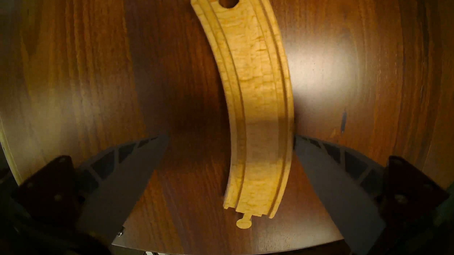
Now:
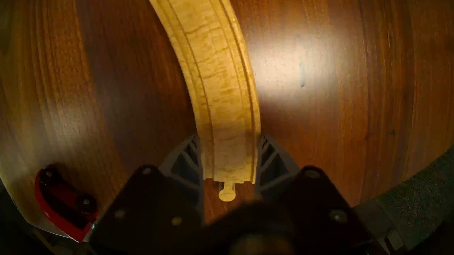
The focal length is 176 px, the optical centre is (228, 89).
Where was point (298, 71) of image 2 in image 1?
[339, 118]
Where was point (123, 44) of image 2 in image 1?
[177, 72]
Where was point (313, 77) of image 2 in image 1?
[352, 124]
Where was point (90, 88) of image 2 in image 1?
[136, 109]
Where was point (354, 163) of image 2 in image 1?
hidden
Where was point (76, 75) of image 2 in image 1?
[122, 93]
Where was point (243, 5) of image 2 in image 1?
[300, 51]
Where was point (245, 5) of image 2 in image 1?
[302, 51]
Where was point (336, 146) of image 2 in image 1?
hidden
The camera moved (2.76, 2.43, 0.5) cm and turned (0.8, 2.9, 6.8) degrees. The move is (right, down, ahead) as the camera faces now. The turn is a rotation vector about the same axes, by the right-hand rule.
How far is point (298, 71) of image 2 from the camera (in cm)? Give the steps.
Same point in image 1: (339, 118)
Lens distortion: too large to triangulate
Estimated depth ~ 11.5 cm
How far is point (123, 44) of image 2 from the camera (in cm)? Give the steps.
Same point in image 1: (177, 72)
Lens distortion: too large to triangulate
Estimated depth ~ 10.9 cm
